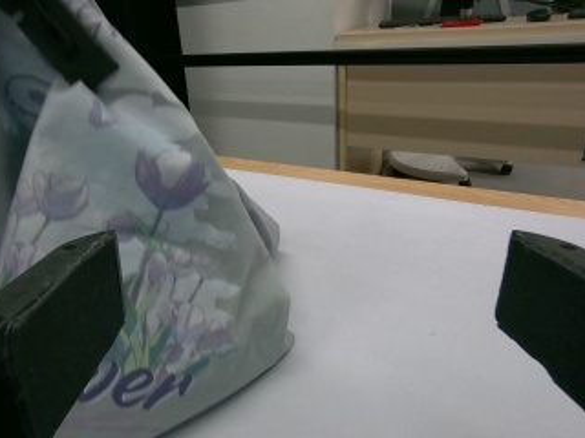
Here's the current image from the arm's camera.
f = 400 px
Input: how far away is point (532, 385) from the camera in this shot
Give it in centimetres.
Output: Somewhere near 22.8 centimetres.
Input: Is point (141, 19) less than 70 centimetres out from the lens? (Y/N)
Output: N
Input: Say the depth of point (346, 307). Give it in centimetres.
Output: About 29.4 centimetres from the camera.
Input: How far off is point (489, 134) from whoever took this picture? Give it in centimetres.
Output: I'd say 137.9 centimetres.
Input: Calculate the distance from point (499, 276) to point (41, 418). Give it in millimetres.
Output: It's about 330 millimetres.
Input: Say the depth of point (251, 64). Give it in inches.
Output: Its depth is about 51.6 inches.
